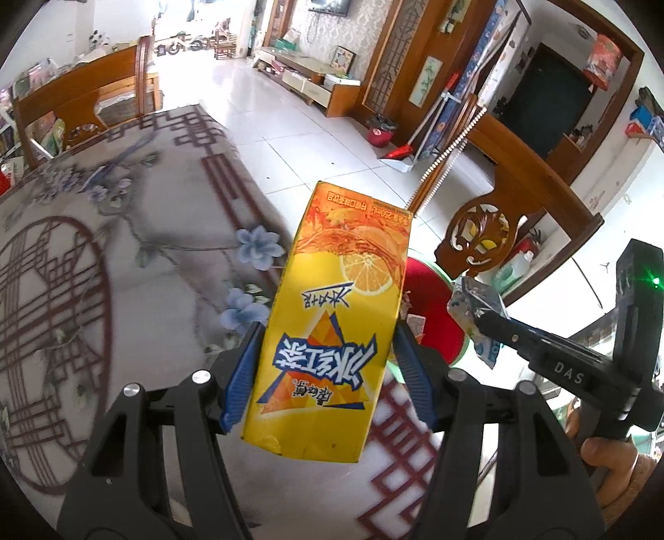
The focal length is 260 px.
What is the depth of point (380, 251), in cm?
12.1
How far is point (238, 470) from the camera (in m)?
0.16
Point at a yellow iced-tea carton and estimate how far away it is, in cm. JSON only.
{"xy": [332, 316], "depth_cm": 10.8}
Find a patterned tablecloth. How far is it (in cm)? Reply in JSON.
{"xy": [125, 257], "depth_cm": 23.9}
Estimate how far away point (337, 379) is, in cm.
9.8
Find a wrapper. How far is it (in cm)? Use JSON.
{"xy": [477, 308], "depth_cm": 17.9}
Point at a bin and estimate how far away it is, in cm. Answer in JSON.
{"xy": [432, 299], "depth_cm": 49.1}
